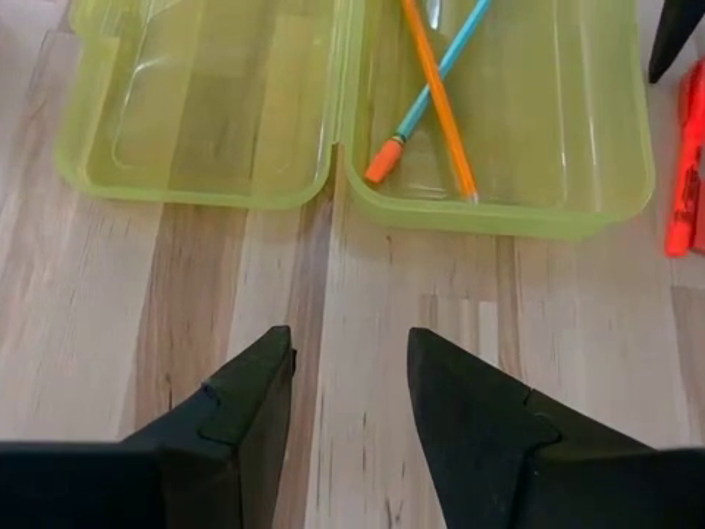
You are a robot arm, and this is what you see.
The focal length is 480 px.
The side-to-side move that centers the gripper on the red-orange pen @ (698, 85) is twenty-two centimetres to the right.
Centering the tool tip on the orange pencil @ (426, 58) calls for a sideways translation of five centimetres to the right.
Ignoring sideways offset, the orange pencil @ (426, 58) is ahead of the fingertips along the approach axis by twenty centimetres.
